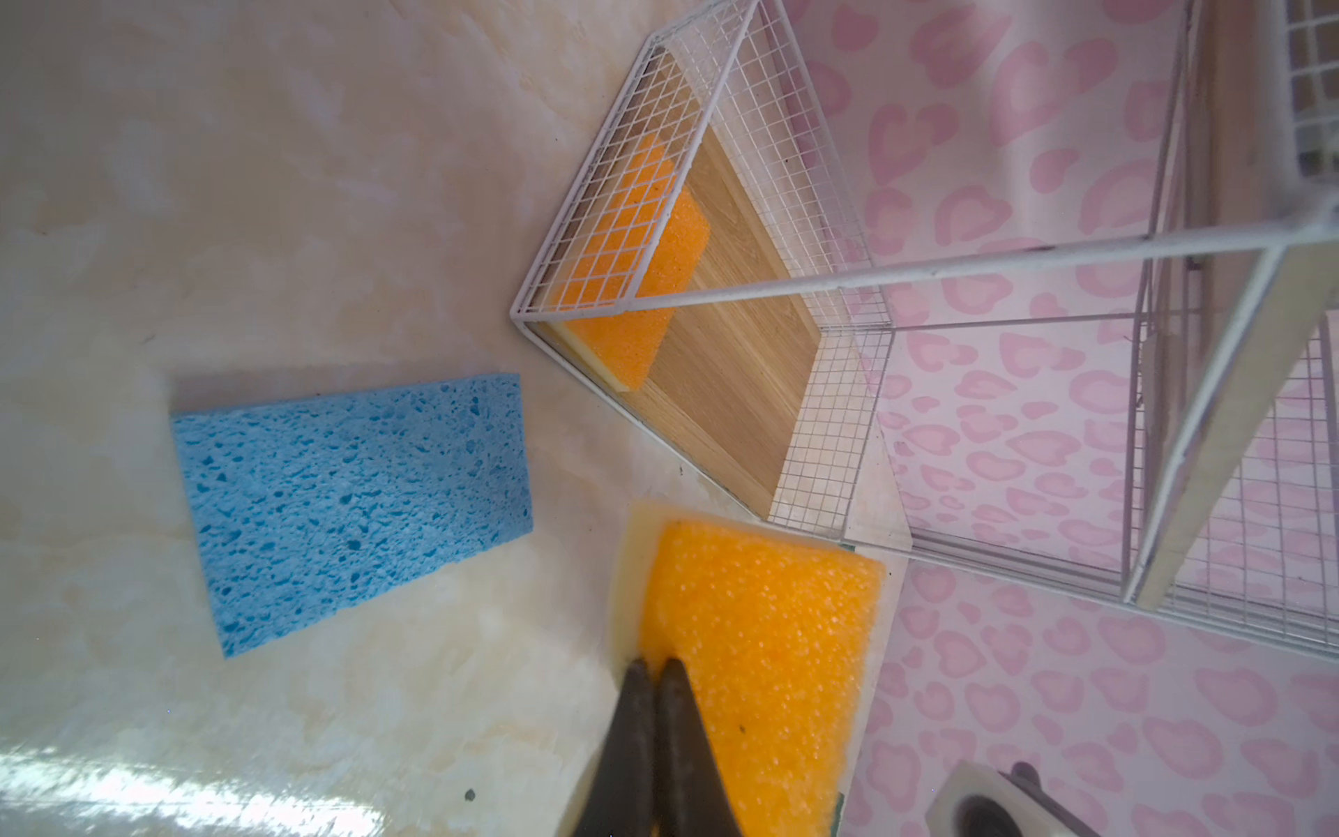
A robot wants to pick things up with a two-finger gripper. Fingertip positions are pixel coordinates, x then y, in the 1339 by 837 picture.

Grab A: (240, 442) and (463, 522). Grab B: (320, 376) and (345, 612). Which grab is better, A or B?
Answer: B

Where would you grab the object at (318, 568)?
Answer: [[371, 369], [403, 589]]

